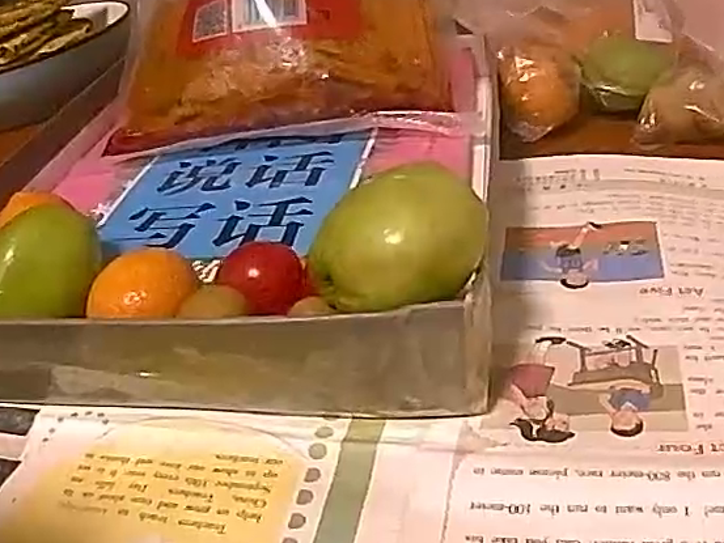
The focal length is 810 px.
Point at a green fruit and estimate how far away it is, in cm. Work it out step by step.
Pixel: (405, 237)
Endpoints: (307, 254), (486, 220)
Span in pixels = √((486 − 307)² + (254 − 220)²) = 182 px
Physical span ≈ 4.9 cm
Distance from the camera = focal length × physical span ÷ span in pixels = 810 × 4.9 ÷ 182 = 21.8 cm
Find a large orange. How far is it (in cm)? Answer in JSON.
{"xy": [143, 284], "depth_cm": 24.6}
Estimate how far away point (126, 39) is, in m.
0.54
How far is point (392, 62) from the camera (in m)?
0.38
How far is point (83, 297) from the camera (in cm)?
25.4
